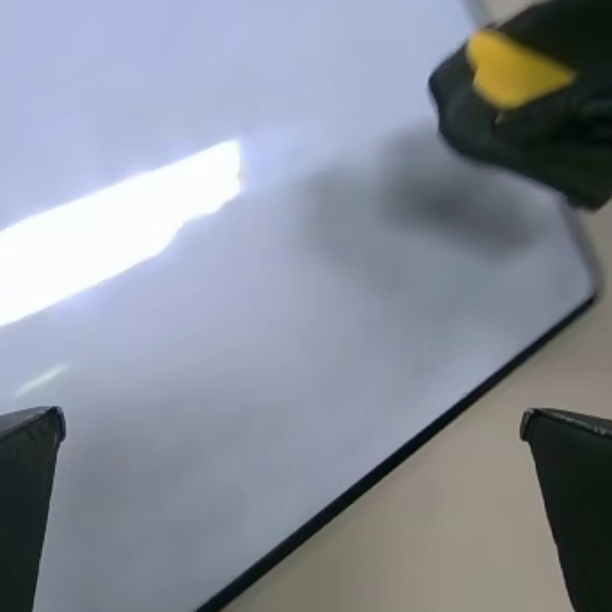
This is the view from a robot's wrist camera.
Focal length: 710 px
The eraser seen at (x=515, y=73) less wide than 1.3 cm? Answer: no
